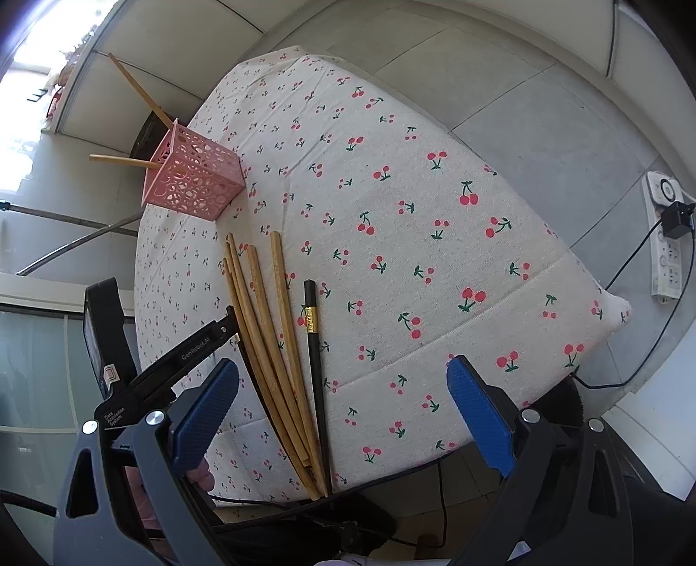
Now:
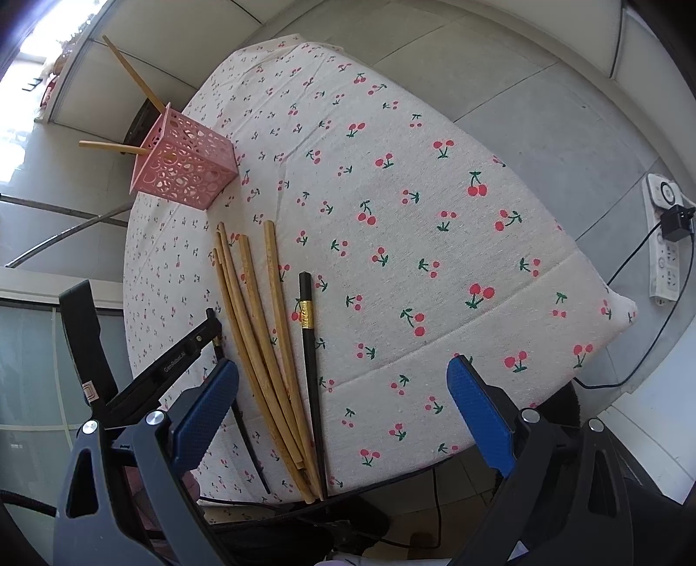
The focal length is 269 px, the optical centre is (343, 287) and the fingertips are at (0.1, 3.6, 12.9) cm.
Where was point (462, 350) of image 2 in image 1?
[458, 351]
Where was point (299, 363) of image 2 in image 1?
[305, 366]
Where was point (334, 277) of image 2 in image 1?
[337, 284]
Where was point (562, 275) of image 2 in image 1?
[554, 278]
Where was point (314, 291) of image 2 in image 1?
[318, 298]
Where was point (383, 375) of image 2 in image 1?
[384, 376]
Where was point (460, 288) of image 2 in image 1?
[453, 293]
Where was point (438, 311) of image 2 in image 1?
[434, 315]
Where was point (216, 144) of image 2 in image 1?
[223, 158]
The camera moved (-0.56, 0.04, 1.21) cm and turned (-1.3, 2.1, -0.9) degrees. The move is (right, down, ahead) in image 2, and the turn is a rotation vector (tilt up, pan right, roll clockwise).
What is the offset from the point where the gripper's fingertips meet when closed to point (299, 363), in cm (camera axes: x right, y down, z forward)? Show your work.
Match in image 1: (305, 366)
Lens distortion: small
With the camera's turn undone = (305, 366) rotated by (1.3, -2.1, 0.9) degrees = (294, 359)
Shift in x = 294 - 299 = -5 px, too small to triangulate
Depth ≈ 19.3 cm
Right of the camera ≈ -3.3 cm
Down from the camera ≈ 5.7 cm
From the fingertips = (right, down, depth) - fingertips = (-3.3, 5.7, 19.3) - (0.1, 3.6, 12.9) = (-3.4, 2.1, 6.4) cm
Between the fingers? no
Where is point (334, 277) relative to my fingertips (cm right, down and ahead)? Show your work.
Match in image 1: (337, 284)
Lens distortion: small
With the camera's turn undone = (337, 284) rotated by (1.3, -2.1, 0.9) degrees = (327, 278)
Shift in x = 327 - 334 = -7 px, too small to triangulate
Depth ≈ 18.5 cm
Right of the camera = (x - centre x) × depth / focal length = (334 - 343) × 18.5 / 269 = -0.6 cm
Down from the camera = (y - centre y) × depth / focal length = (277 - 287) × 18.5 / 269 = -0.7 cm
From the fingertips = (right, down, depth) - fingertips = (-0.6, -0.7, 18.5) - (0.1, 3.6, 12.9) = (-0.7, -4.3, 5.6) cm
Between the fingers? no
